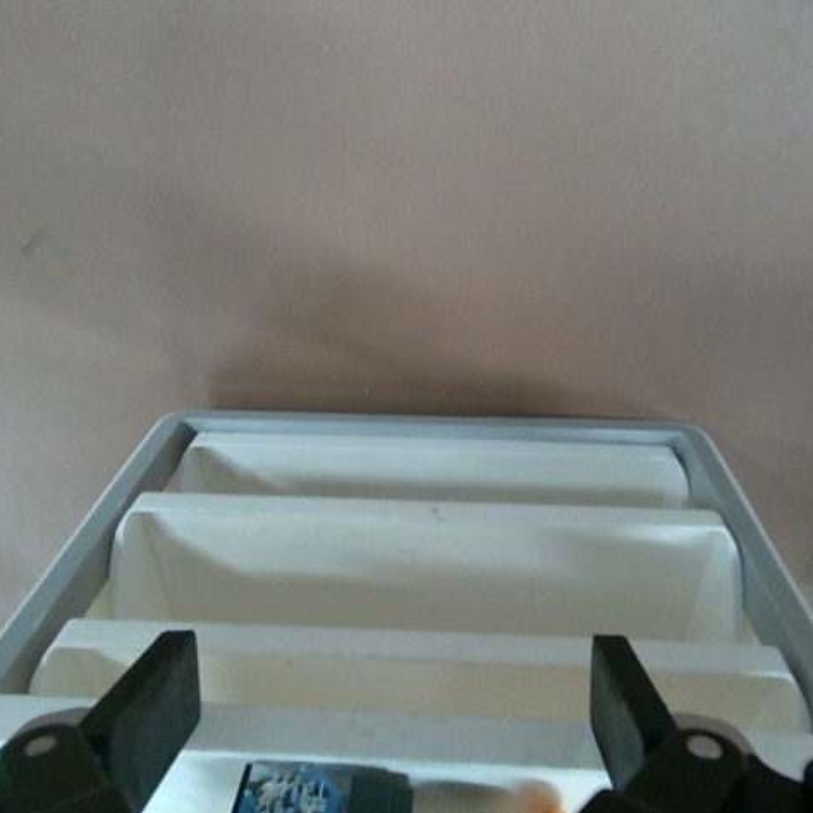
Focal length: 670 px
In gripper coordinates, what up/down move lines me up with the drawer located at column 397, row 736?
down 22 millimetres
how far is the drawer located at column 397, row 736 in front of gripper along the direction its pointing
8 millimetres
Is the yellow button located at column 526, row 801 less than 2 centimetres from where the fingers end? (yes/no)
no
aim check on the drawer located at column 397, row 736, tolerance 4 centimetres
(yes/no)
yes
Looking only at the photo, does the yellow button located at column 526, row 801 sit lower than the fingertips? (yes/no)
yes
